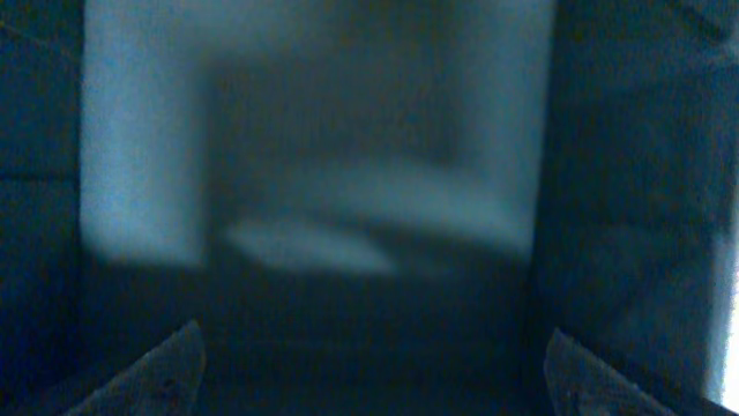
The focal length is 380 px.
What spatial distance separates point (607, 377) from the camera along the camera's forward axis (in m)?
0.071

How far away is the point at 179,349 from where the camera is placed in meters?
0.084

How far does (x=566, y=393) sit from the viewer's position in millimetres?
86

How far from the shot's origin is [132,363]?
0.228ft

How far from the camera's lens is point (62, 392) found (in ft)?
0.192

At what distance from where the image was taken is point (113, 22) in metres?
0.129

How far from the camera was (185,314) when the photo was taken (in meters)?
0.139

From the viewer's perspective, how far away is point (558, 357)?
0.295ft
